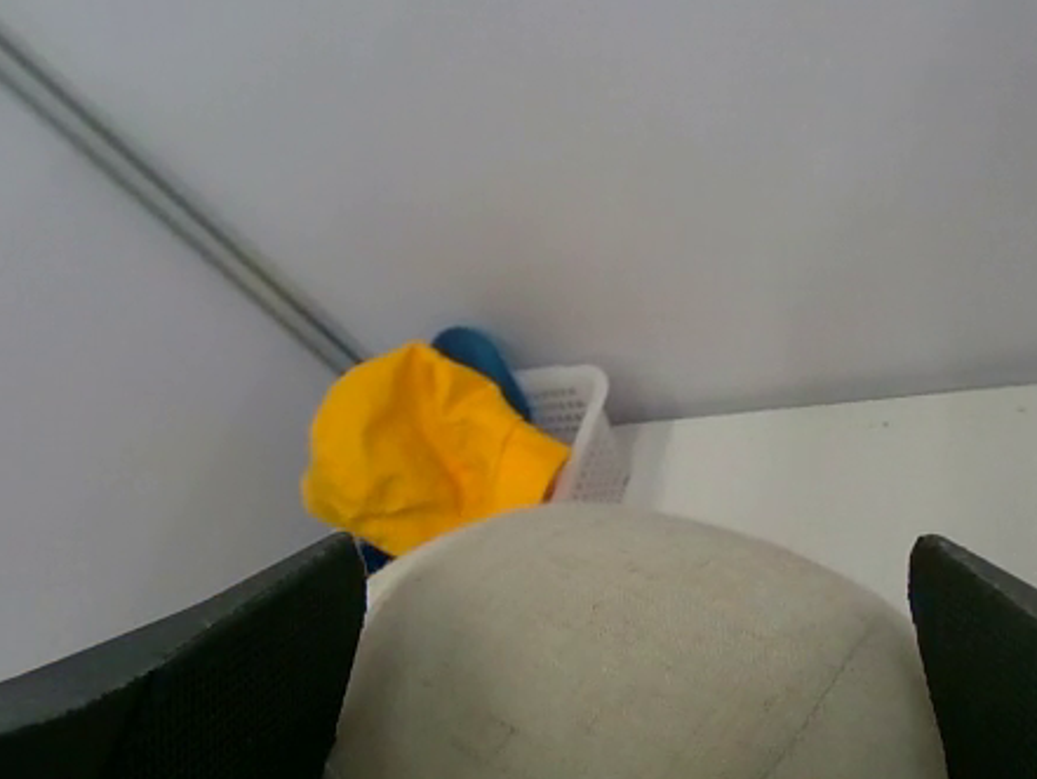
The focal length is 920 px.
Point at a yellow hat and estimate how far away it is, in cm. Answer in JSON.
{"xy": [419, 448], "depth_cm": 72.2}
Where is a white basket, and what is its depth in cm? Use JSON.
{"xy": [567, 396], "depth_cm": 78.9}
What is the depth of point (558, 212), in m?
0.674
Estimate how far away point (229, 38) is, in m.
0.625
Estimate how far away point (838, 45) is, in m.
0.504
